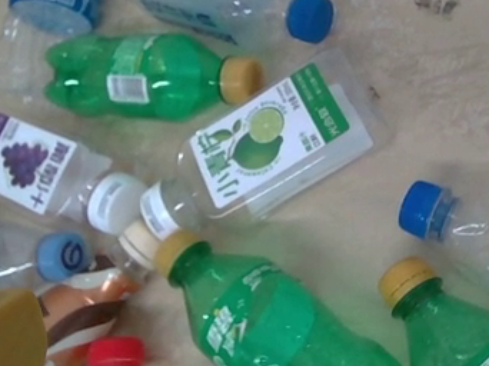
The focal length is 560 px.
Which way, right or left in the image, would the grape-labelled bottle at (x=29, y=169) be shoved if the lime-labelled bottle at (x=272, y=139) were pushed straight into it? left
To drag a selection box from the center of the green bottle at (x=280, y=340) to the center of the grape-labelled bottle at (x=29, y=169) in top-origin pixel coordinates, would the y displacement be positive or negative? negative
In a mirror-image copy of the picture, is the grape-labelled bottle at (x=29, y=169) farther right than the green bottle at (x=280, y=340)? yes
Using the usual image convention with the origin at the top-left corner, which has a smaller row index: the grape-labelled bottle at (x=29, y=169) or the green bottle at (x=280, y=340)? the grape-labelled bottle
